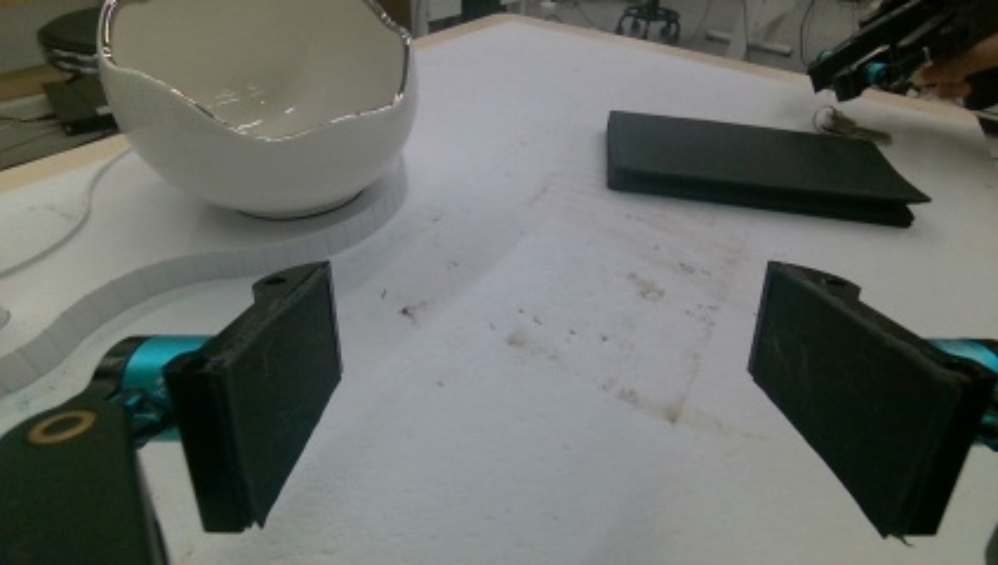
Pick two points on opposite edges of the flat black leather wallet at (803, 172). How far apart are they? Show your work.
True size ≈ 19.2 cm
Opposite edges: (606, 147), (914, 187)
Apparent size = √((914 - 606)² + (187 - 147)²) = 311 px
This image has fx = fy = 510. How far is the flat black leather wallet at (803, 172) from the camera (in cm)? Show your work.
Depth = focal length × true size / apparent size = 510 × 19.2 / 311 = 31.5 cm
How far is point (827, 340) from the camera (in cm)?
8.6
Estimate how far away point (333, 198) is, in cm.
24.6
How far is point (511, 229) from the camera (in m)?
0.29
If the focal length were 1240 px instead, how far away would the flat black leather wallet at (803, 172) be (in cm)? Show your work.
Depth = focal length × true size / apparent size = 1240 × 19.2 / 311 = 76.6 cm
